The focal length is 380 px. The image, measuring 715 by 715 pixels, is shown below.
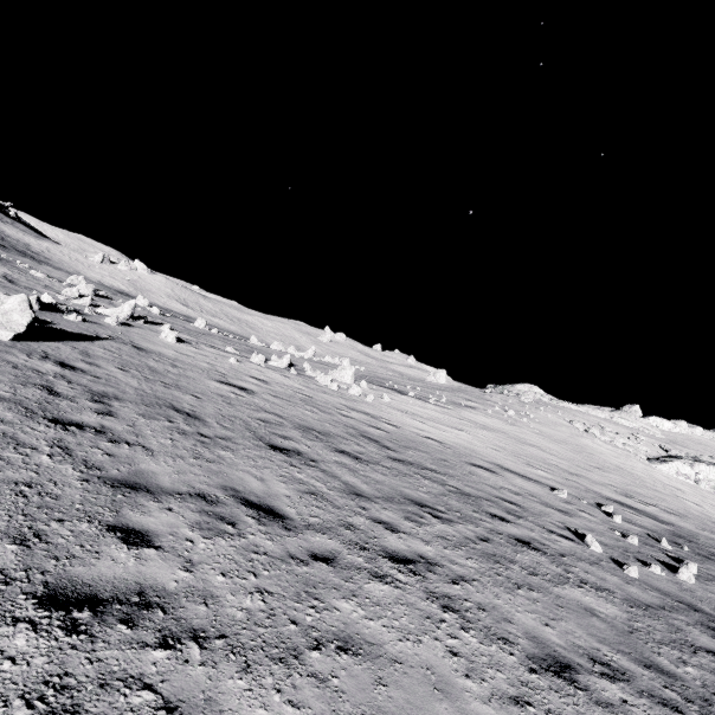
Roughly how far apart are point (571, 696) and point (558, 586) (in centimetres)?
290

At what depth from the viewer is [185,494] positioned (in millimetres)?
5414

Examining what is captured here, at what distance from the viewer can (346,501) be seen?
23.7 feet

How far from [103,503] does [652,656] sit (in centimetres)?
781

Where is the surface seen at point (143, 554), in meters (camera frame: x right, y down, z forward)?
(-2.21, 2.04, 3.93)

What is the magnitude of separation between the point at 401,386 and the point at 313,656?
1138 inches

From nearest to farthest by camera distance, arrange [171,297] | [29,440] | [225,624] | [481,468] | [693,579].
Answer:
[225,624] < [29,440] < [693,579] < [481,468] < [171,297]

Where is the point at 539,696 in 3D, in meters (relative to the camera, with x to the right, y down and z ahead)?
(1.88, 3.51, 3.99)

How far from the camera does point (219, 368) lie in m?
16.8

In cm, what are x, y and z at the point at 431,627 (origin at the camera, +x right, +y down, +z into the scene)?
(86, 314, 445)

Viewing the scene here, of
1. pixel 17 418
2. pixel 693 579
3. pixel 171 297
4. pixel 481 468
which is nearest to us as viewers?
pixel 17 418

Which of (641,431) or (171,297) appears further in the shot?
(171,297)

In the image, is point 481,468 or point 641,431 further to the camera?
point 641,431

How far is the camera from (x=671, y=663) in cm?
558

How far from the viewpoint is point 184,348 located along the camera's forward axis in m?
19.2

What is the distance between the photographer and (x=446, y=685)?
3.68 meters

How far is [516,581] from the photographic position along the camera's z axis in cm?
640

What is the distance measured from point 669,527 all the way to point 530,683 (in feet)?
52.8

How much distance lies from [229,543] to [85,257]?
93.7 m

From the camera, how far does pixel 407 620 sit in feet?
14.5

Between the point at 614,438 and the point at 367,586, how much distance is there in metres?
40.3

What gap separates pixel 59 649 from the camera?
2.70 m

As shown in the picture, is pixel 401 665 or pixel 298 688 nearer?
pixel 298 688
